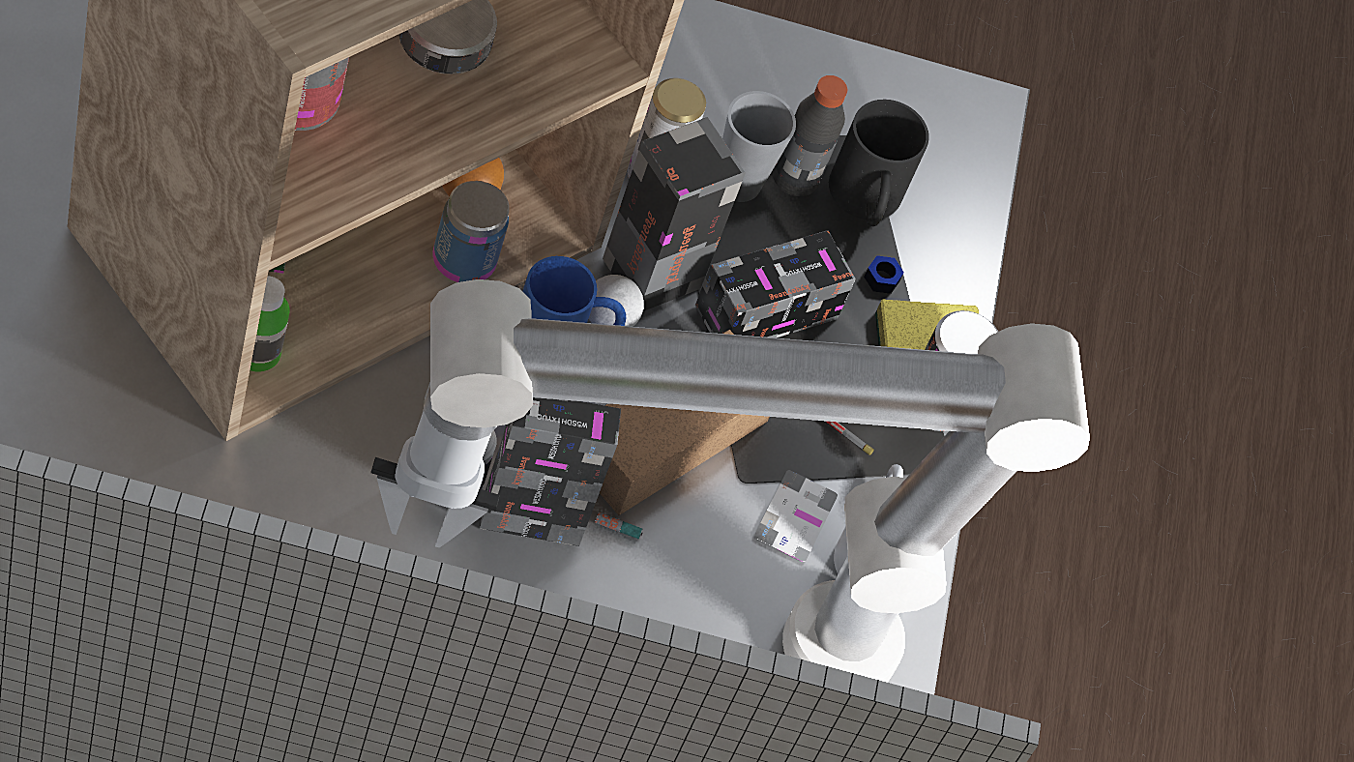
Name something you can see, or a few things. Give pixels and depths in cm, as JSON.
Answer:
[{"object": "battery", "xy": [618, 525], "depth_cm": 305.0}, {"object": "mug", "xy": [878, 160], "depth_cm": 322.8}]

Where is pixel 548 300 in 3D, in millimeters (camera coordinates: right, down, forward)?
(-122, -77, 3129)

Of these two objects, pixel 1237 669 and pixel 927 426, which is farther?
pixel 1237 669

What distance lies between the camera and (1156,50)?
177.86 inches

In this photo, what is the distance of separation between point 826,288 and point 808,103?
19.0 centimetres

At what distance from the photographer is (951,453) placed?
2.731 m

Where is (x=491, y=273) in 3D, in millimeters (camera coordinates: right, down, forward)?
(-178, -104, 3156)

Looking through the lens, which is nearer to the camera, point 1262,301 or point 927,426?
point 927,426

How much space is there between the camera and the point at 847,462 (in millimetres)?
3149

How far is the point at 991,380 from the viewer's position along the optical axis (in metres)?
2.647

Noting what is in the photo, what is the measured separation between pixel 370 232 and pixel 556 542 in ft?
1.204

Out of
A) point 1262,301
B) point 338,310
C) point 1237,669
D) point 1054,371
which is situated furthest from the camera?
point 1262,301

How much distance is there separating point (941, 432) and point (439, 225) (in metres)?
0.526

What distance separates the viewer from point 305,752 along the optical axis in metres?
2.824

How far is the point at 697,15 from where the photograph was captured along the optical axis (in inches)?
134.12

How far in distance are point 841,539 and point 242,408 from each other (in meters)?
0.569

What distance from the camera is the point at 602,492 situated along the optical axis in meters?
3.068

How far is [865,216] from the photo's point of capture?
3304 millimetres
